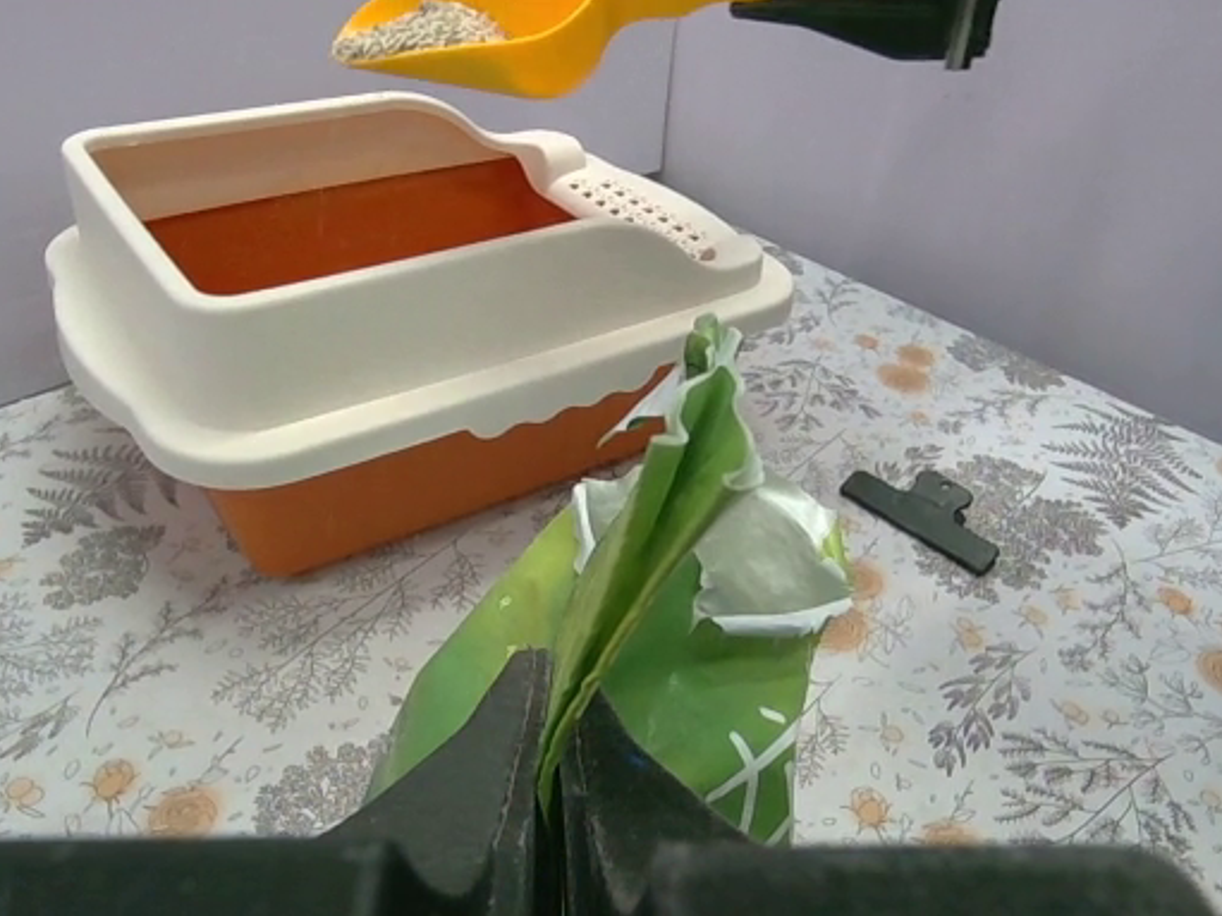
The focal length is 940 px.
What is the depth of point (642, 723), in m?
0.201
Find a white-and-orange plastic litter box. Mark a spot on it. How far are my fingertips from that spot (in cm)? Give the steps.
Where the fingertips would meet: pixel (553, 680), depth ≈ 14.9 cm
White-and-orange plastic litter box: pixel (371, 316), depth ≈ 41.6 cm
Forward = object depth − fingertip depth = 41.6 − 14.9 = 26.7 cm
Right of the fingertips ≈ -8.3 cm
Down from the fingertips ≈ -12.9 cm
Straight-line distance = √(forward² + right² + down²) = √(26.7² + (-8.3)² + (-12.9)²) = 30.8 cm
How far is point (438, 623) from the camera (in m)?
0.491
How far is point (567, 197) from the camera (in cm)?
65.7
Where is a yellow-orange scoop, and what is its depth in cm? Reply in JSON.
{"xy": [558, 25], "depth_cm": 36.9}
